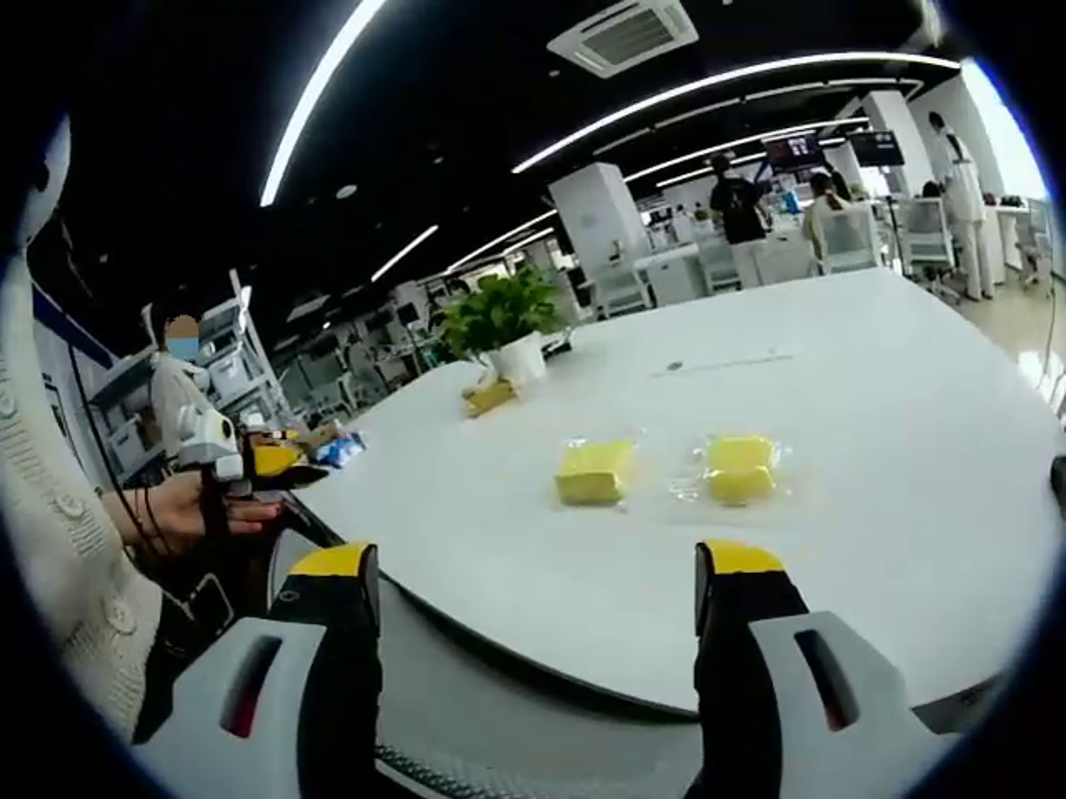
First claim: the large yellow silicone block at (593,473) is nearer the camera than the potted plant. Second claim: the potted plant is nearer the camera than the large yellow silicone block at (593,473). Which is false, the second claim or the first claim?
The second claim
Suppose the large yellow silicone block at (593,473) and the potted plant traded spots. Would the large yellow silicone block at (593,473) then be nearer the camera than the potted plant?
No
